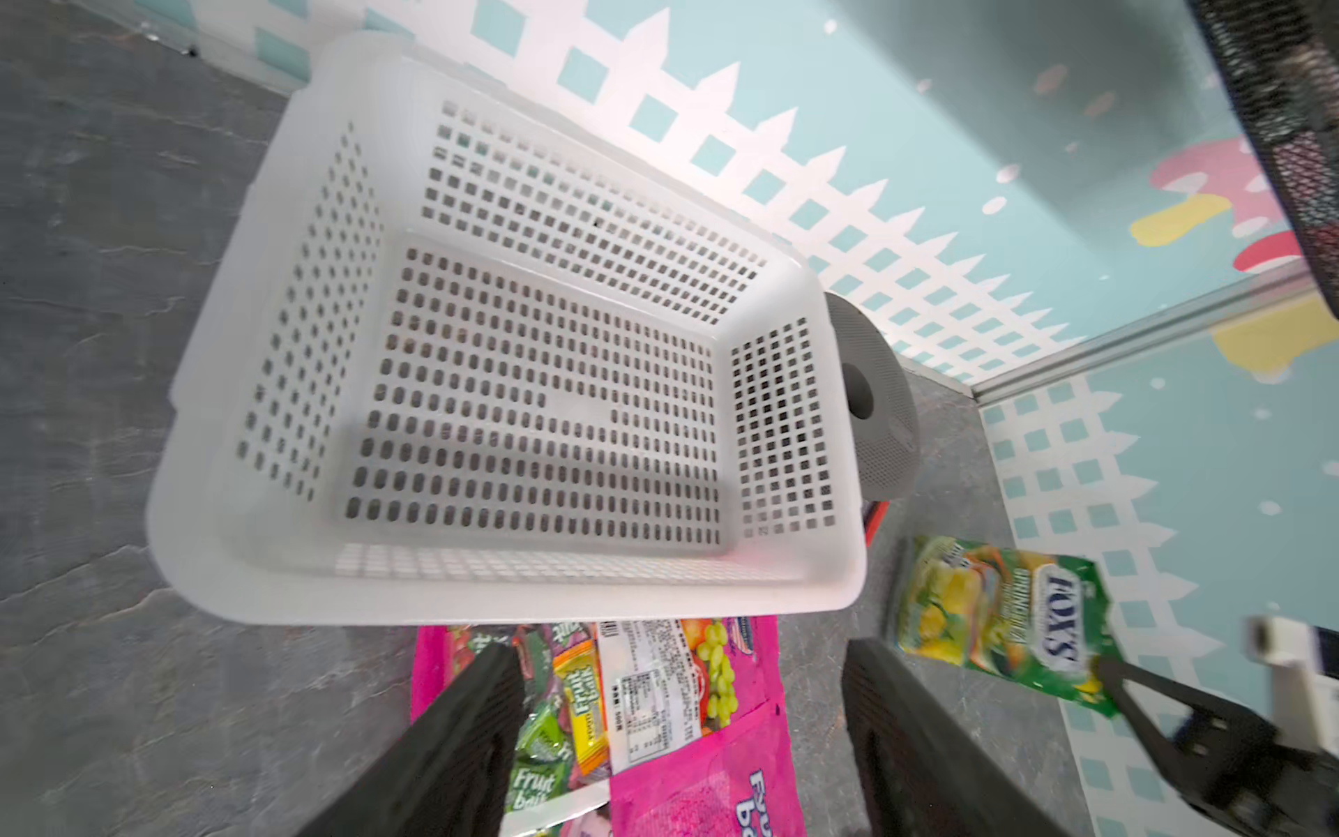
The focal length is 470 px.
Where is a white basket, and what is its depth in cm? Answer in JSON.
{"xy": [509, 399], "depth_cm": 33.2}
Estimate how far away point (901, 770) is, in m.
0.07
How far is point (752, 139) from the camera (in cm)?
39.9
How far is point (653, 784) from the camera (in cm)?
25.3
